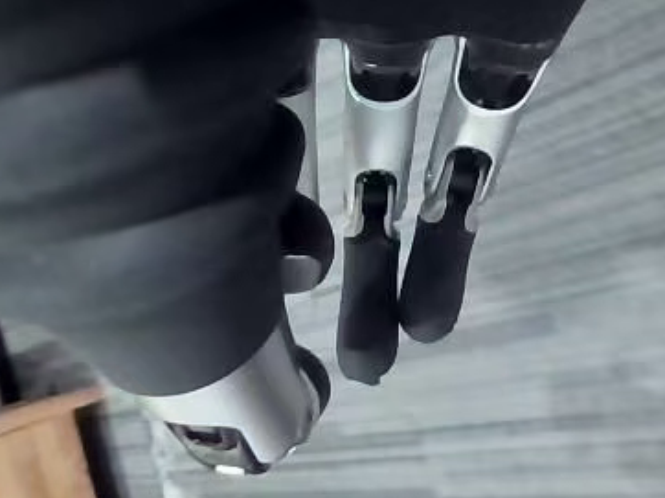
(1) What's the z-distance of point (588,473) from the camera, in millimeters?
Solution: approximately 610 mm
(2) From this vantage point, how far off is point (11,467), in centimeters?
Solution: approximately 93.9 cm
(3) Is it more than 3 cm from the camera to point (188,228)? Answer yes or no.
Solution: yes
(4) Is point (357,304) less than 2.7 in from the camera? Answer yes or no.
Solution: no
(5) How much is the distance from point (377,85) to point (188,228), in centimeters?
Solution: approximately 6.5 cm
